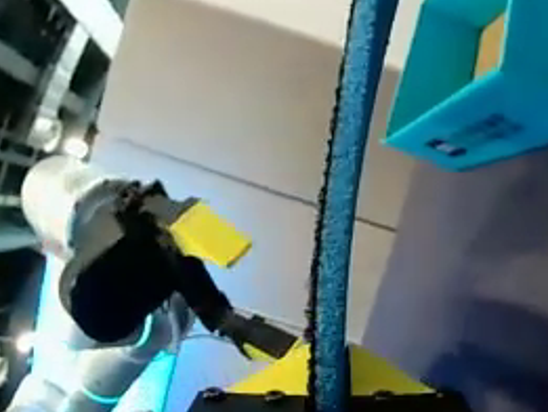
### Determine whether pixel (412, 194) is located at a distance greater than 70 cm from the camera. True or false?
True.

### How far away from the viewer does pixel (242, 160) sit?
193.8 cm.

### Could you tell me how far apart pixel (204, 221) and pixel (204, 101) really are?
167.4 cm.

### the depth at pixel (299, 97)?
177.4 cm.

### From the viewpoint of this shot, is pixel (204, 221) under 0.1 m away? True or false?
False.

